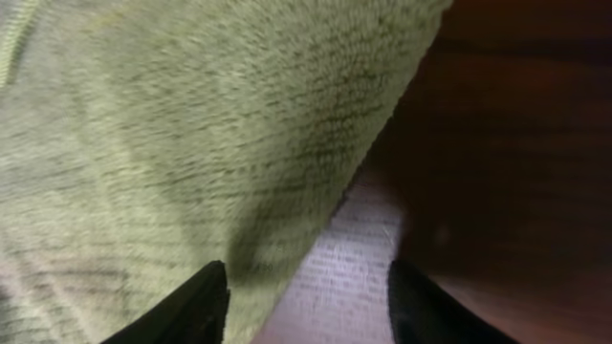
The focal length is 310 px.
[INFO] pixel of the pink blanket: Not in view
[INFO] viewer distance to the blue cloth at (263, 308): Can't see any blue cloth
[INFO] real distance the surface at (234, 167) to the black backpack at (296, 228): Not visible
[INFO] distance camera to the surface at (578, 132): 7 cm
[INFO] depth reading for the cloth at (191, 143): 11 cm
